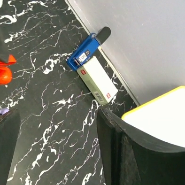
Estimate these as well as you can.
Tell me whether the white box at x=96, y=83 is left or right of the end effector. Pretty sure it's right.
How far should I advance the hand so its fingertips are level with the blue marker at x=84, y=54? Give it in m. Around 0.27m forward.
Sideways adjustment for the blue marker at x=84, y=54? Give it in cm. Something like 5cm to the right.
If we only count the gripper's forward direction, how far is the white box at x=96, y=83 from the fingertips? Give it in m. About 0.22m, forward only.
